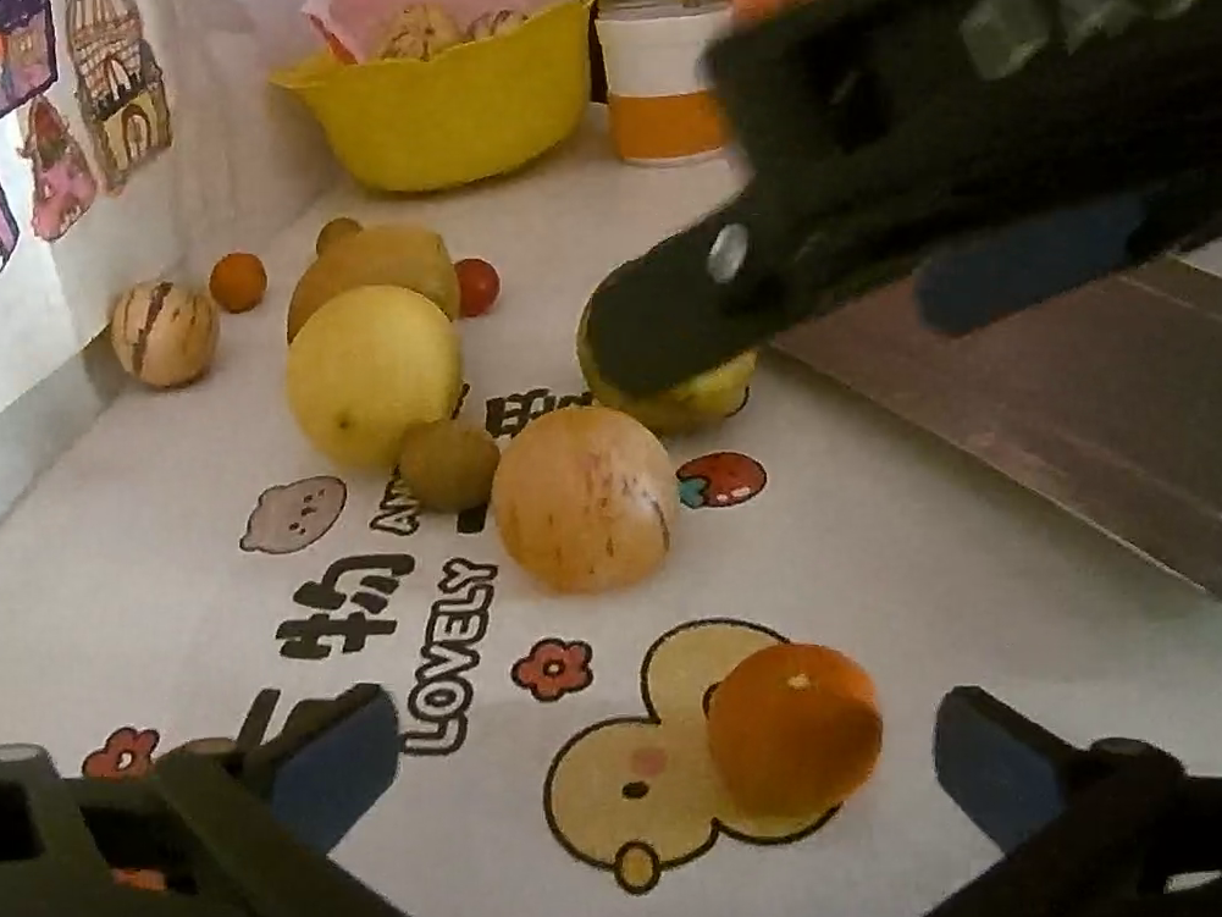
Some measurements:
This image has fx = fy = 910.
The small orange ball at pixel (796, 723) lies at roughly 153 mm from the camera.
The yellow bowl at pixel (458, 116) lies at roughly 476 mm from the camera.
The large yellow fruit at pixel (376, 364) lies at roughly 250 mm from the camera.
